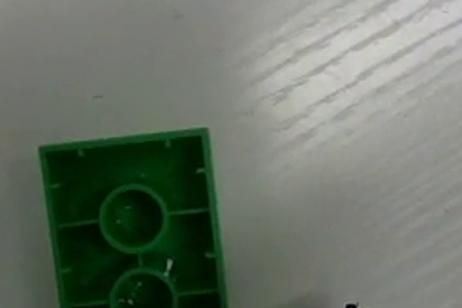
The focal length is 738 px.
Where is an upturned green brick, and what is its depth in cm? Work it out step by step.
Location: (134, 259)
Edges: (55, 269), (220, 249)
Apparent span = sqrt((220 - 55)**2 + (269 - 249)**2) = 166 px
Actual span ~ 3.1 cm
Distance from the camera = focal length * actual span / apparent span = 738 * 3.1 / 166 = 13.8 cm
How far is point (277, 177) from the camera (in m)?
0.157
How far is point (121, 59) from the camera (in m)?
0.152
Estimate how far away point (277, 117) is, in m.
0.154
